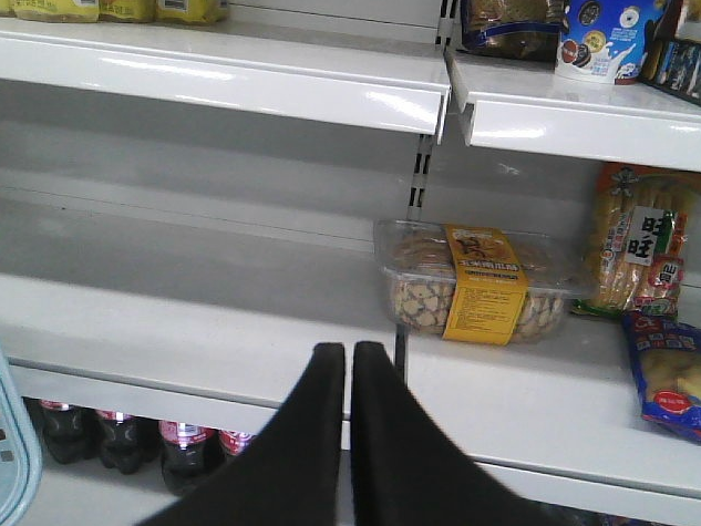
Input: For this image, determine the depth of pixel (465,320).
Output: Around 59.7 cm
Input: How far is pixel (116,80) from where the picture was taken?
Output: Around 37.9 cm
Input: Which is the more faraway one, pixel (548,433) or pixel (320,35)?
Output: Pixel (320,35)
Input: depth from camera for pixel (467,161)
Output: Around 72.9 cm
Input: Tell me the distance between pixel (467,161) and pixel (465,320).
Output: Around 24.2 cm
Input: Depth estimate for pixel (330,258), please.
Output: Around 78.6 cm
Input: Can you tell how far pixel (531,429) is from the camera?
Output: Around 50.8 cm
